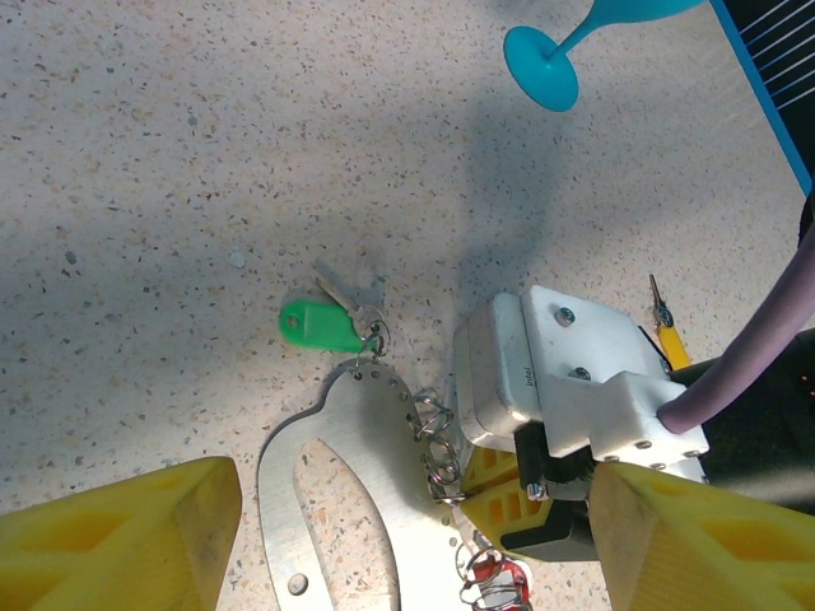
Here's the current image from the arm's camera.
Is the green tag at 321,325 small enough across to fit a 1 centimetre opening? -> No.
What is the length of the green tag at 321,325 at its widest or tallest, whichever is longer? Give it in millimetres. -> Approx. 36 millimetres.
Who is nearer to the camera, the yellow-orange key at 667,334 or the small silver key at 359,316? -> The small silver key.
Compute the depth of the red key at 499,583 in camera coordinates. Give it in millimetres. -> Approx. 243 millimetres.
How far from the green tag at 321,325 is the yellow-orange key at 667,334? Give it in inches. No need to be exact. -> Approx. 10 inches.
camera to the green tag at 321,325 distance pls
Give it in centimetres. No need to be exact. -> Approx. 24 centimetres.
